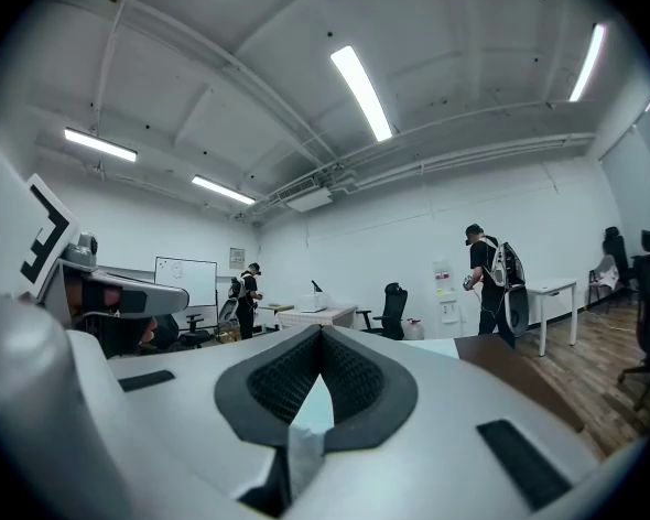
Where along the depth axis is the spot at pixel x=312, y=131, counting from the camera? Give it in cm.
203
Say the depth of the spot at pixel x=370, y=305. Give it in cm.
281
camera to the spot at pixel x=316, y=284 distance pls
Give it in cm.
310
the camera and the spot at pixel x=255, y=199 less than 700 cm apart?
Yes
